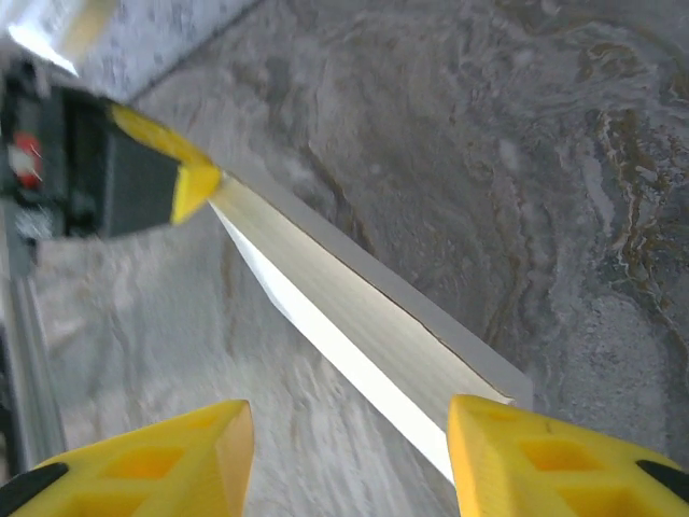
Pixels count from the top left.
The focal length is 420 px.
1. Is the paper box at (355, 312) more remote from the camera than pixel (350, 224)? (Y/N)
N
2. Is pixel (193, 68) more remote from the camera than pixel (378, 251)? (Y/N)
Y
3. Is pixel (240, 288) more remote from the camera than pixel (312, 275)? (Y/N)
Y
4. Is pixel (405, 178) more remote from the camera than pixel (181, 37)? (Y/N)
N
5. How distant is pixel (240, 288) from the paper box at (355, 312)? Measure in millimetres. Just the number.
217
